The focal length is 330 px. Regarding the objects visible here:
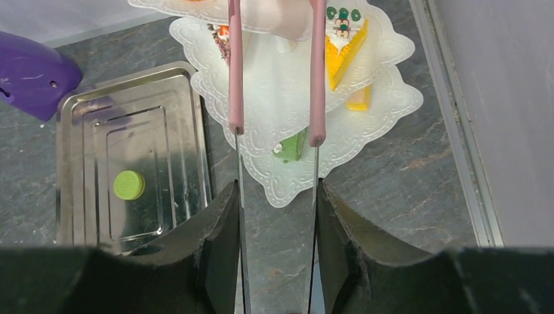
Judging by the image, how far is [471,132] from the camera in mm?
426

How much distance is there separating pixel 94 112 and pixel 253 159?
0.985ft

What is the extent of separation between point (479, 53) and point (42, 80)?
0.643 meters

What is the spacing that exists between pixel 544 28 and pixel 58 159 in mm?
660

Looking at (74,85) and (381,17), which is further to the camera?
(74,85)

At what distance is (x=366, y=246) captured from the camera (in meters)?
0.075

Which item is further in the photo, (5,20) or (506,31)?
(5,20)

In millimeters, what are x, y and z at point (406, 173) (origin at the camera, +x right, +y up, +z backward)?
(171, -22, -425)

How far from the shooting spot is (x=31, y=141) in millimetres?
565

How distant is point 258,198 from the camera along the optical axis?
0.460m

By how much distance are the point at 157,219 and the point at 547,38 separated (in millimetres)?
505

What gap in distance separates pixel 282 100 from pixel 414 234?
0.793ft

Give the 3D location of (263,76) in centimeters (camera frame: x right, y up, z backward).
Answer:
(-1.4, 8.5, -34.1)

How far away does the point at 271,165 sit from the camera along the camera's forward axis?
453mm

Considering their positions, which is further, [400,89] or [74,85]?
[74,85]

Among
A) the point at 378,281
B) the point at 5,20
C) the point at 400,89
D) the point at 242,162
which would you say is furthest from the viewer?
the point at 5,20

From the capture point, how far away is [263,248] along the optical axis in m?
0.444

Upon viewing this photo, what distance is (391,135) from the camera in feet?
1.438

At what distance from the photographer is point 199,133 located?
0.491 metres

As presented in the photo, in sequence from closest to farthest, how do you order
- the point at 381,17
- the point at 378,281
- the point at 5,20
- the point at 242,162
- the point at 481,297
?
the point at 481,297
the point at 378,281
the point at 381,17
the point at 242,162
the point at 5,20

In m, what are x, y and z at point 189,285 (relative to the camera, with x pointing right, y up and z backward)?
(-0.016, -0.024, -0.062)

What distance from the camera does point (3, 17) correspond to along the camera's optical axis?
1.820ft

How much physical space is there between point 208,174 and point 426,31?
0.392 metres
